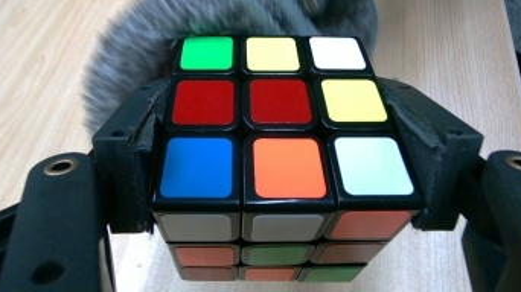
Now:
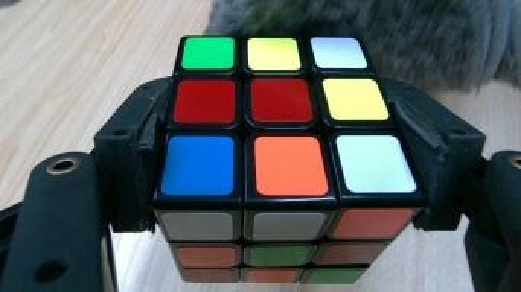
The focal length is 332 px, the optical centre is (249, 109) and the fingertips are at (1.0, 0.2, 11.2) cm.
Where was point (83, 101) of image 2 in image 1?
[23, 132]
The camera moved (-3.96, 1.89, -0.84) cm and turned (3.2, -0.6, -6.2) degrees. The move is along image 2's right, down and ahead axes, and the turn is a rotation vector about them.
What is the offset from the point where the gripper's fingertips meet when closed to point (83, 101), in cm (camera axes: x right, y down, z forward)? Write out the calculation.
Same point in image 1: (23, 132)
Lens distortion: small
Corrected for the turn = (23, 132) rotated by (-3.2, 0.6, 6.2) degrees = (25, 126)
Shift in x = 25 - 83 = -58 px
Pixels from centre = 25 - 249 = -224 px
Depth = (focal length · move right - pixels from centre · move ahead) / shift = (332 · (-3.96) - (-224) · (-0.84)) / (-58) = (-1314.72 - 188.16) / (-58) = -1502.88 / (-58) = 25.9 cm
Right of the camera ≈ -13.1 cm
Down from the camera ≈ -0.7 cm
From the fingertips = (right, down, depth) - fingertips = (-13.1, -0.7, 25.9) - (1.0, 0.2, 11.2) = (-14.1, -0.9, 14.7) cm
Between the fingers? no
